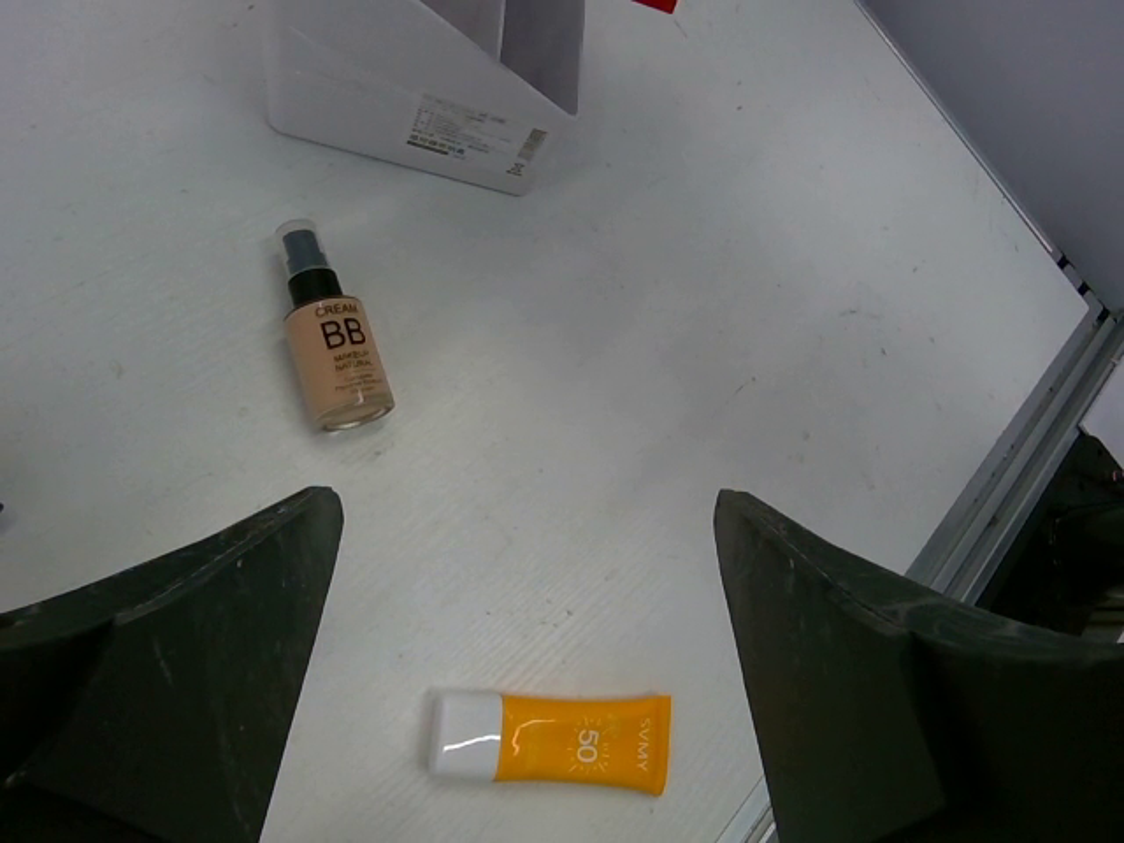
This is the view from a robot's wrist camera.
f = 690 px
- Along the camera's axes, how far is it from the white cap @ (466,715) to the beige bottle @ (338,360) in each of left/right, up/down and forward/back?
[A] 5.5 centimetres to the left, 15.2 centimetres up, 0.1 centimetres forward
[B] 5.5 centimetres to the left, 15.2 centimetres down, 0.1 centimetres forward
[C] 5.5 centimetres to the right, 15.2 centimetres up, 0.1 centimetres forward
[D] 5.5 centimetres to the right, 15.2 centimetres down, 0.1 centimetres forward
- [A]
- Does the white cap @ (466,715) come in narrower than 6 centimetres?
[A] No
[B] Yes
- [B]
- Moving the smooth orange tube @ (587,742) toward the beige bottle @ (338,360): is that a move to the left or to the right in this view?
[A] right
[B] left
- [B]
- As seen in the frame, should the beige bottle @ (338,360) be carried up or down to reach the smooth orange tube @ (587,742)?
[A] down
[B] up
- [A]
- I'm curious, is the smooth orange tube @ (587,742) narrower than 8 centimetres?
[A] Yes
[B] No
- [A]
